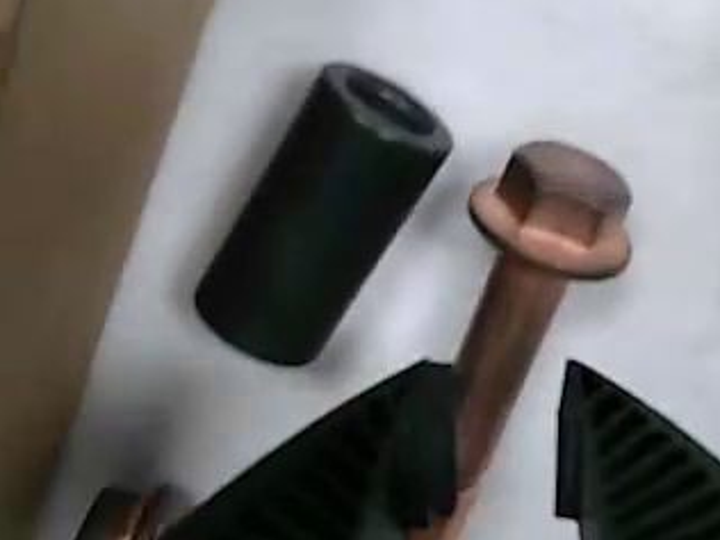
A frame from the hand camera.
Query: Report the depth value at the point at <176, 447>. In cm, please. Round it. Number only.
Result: 16
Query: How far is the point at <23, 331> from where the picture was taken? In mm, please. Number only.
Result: 121
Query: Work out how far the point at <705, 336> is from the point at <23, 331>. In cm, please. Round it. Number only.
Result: 9
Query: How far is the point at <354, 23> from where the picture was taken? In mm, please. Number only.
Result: 131
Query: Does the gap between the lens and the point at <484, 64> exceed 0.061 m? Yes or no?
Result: yes
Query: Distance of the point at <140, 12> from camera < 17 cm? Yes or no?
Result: yes
